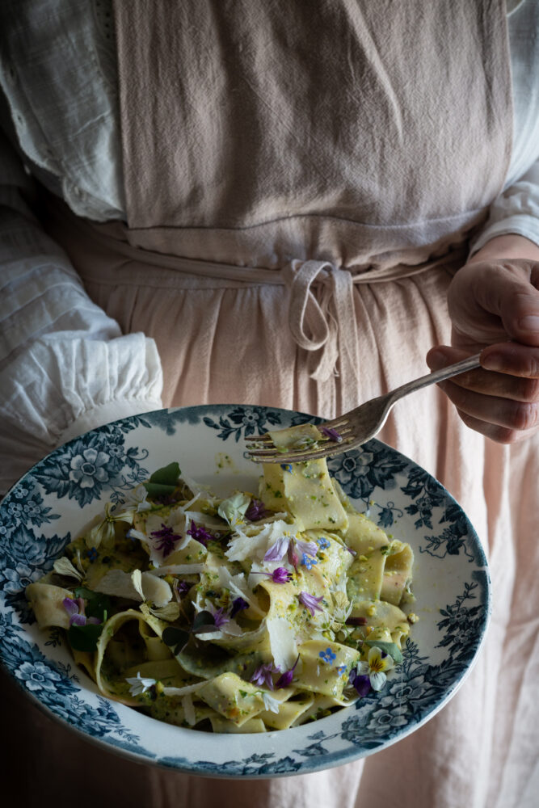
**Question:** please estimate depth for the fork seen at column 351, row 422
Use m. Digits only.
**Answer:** 0.489

